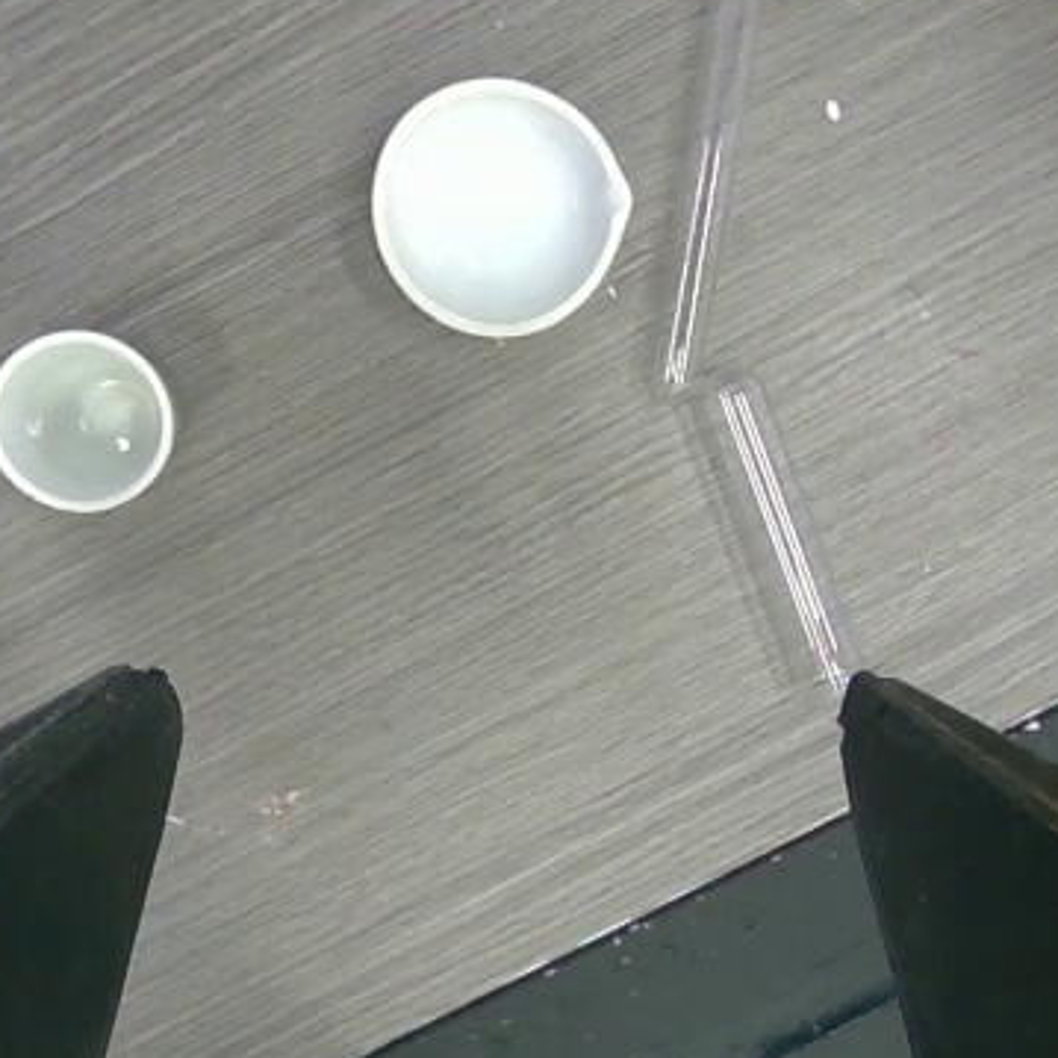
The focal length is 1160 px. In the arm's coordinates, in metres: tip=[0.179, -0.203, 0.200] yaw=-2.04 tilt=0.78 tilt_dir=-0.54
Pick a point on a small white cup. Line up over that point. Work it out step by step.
Small white cup: at (75, 417)
Where the gripper would land: (465, 552)
Error right in the image: about -0.103 m
Error up in the image: about 0.037 m
Image right, in the arm's axes = (cos(yaw), sin(yaw)) = (cos(-2.04), sin(-2.04)) = (-0.452, -0.892)
Image up, in the arm's axes = (-sin(yaw), cos(yaw)) = (0.892, -0.452)
Move = error right * image right + error up * image up = -0.103 * (-0.452, -0.892) + 0.037 * (0.892, -0.452) = (0.080, 0.075) m
Goal = tip + move = (0.179, -0.203) + (0.080, 0.075) = (0.259, -0.128) m
Distance to move = sqrt(0.080^2 + 0.075^2) = 0.110 m
Lined up to begin with (within 0.02 m)? 0.110 >= 0.02, so no
